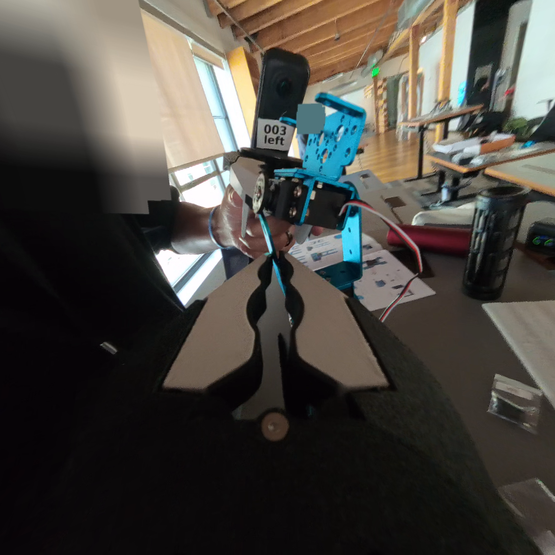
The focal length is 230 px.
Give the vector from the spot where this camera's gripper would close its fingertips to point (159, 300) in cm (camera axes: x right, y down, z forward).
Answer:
(-15.5, 4.5, 15.6)

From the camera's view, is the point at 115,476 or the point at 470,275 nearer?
the point at 115,476

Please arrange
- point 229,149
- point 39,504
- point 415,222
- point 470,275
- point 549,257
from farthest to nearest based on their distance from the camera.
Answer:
point 229,149 > point 415,222 > point 549,257 > point 470,275 > point 39,504

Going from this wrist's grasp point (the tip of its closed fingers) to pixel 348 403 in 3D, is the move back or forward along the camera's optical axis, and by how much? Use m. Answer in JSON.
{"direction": "back", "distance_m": 0.092}

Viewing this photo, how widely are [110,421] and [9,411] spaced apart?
17.4 centimetres

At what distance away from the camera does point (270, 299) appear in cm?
57.7

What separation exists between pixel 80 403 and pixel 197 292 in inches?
95.51

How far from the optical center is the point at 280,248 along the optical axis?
0.260 metres

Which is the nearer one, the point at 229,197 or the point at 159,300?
the point at 229,197

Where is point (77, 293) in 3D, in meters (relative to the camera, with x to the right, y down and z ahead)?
(-0.188, 0.015, 0.219)

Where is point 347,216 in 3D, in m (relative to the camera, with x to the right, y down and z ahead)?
(0.041, -0.035, 0.135)

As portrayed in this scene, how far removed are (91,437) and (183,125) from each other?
3239 mm

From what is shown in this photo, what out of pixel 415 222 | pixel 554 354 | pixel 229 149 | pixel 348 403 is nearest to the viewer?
pixel 348 403

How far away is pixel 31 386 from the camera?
167 mm

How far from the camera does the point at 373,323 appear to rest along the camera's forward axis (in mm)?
84

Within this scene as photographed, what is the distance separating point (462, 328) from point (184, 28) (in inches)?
159.31

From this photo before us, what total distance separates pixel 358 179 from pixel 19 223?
3.358m

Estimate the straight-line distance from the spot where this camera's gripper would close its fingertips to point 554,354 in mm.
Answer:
401

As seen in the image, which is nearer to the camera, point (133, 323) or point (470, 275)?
point (133, 323)

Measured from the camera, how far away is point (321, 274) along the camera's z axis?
0.566 ft

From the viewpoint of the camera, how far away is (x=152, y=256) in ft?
1.074

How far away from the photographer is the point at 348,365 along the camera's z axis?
0.226 ft

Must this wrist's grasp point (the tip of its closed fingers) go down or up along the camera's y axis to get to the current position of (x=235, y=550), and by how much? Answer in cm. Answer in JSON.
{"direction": "down", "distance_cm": 5.8}

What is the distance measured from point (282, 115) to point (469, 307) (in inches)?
16.68

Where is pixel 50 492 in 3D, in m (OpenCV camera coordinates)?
(-0.162, 0.154, 0.167)

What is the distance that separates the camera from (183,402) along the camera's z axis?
6.0 cm

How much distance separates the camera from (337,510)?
0.132ft
